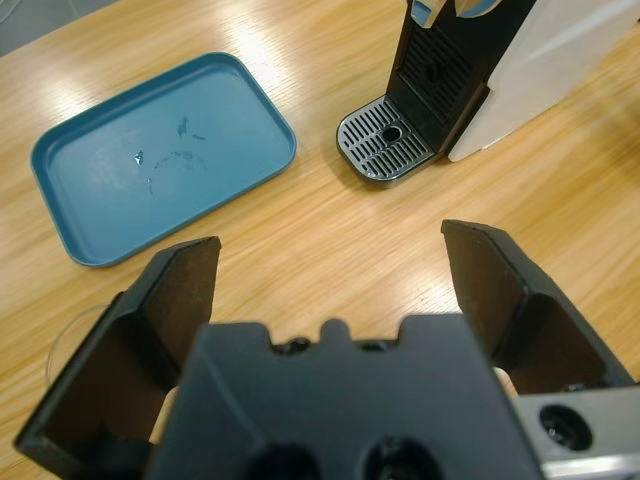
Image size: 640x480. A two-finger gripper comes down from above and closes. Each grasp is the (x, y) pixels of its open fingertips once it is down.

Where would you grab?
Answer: [[196, 194], [222, 229]]

